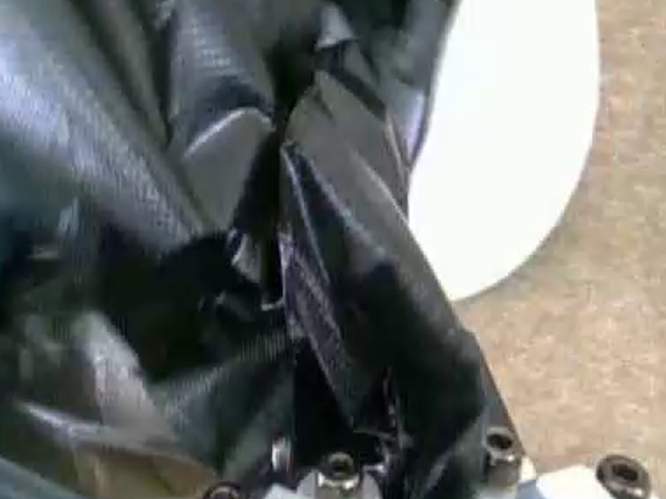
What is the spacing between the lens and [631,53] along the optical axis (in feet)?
1.192

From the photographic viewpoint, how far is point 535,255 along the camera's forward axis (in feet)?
1.260

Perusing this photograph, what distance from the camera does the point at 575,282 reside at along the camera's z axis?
0.371 meters

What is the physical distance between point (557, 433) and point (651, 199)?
0.121m

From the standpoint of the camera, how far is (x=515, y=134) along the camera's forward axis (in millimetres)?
353

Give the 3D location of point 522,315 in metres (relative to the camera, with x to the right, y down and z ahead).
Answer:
(0.126, 0.034, 0.386)

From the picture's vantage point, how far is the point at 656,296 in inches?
13.66

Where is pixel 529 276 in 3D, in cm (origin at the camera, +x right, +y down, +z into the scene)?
(13.0, 1.4, 38.5)

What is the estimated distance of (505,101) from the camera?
350 mm

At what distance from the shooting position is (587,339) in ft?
1.194

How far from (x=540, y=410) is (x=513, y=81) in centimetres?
15.8

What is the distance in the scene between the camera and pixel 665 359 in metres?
0.342

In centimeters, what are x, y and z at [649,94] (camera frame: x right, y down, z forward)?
(18.9, -6.9, 35.7)

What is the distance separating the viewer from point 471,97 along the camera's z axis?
0.352m

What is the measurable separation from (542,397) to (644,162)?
0.124 metres
